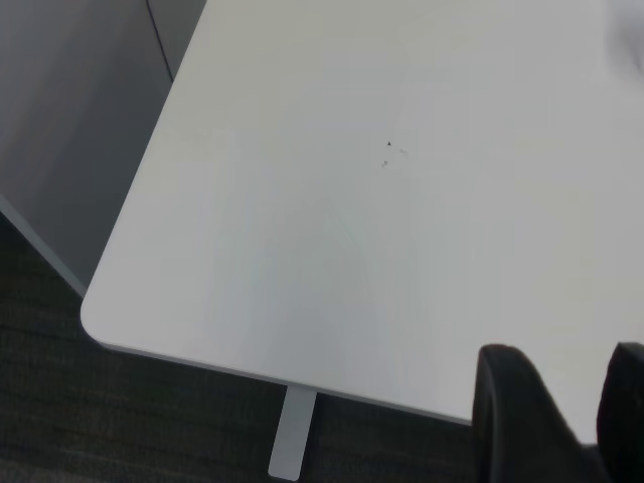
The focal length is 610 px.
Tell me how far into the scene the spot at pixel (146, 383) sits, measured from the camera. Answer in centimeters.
Its depth is about 144.6 cm.
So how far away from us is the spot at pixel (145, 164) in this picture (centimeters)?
Somewhere near 57.0 cm.
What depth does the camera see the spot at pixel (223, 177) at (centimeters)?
Estimated at 56.1 cm.
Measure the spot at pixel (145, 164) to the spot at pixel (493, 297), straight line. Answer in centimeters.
~33.2 cm
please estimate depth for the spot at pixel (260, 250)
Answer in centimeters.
Looks like 52.9 cm.
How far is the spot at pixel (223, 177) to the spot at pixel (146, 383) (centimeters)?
Roughly 101.8 cm in a straight line.
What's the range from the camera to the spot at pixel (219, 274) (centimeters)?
52.0 cm from the camera.
